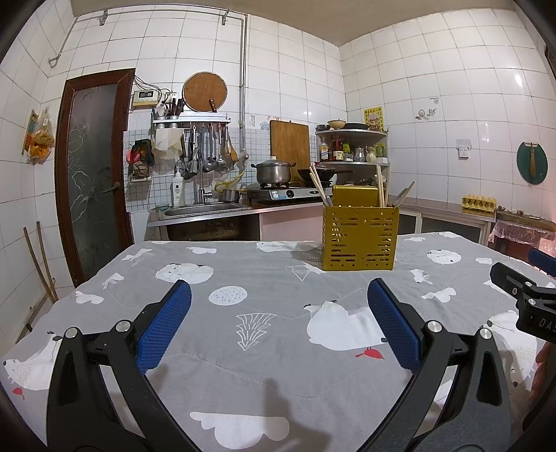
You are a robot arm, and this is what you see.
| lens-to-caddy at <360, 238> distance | 0.40 m |
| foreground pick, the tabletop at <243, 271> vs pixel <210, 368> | pixel <210, 368> |
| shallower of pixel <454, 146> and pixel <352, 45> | pixel <454, 146> |
